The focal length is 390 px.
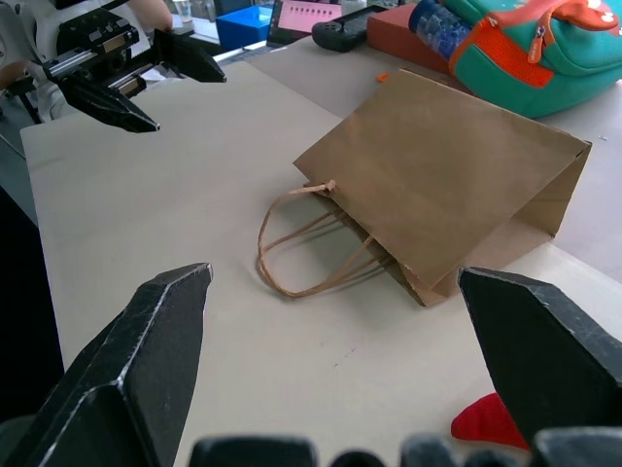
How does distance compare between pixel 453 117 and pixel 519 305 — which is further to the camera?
pixel 453 117

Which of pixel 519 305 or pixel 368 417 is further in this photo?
pixel 368 417

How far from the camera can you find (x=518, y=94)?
44.3 cm

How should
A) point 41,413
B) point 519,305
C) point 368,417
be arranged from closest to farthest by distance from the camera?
point 41,413
point 519,305
point 368,417

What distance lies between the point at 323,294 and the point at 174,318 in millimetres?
232

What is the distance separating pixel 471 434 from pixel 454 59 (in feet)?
1.42

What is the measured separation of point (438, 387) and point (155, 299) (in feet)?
0.71

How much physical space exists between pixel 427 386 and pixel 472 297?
166 mm

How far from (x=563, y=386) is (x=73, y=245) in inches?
16.74

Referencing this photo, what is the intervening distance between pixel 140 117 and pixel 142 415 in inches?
9.90

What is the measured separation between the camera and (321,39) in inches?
27.49

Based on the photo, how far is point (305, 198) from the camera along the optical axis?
0.39 m

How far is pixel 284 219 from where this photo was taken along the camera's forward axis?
0.37 meters

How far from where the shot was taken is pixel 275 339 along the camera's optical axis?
280 mm

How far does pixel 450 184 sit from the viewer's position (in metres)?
0.29

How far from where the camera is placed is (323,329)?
0.920ft

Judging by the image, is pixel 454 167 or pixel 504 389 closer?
pixel 504 389

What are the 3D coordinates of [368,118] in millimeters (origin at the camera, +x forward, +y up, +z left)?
(376, 113, -62)

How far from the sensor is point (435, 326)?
0.27m

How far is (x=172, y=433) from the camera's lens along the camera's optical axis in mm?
72

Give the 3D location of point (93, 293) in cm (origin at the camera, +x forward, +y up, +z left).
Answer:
(33.6, -5.2, 18.7)

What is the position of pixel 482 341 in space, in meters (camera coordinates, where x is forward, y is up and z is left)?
(0.093, -0.026, -0.043)

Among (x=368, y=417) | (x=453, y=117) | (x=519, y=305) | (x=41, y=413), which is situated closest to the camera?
(x=41, y=413)
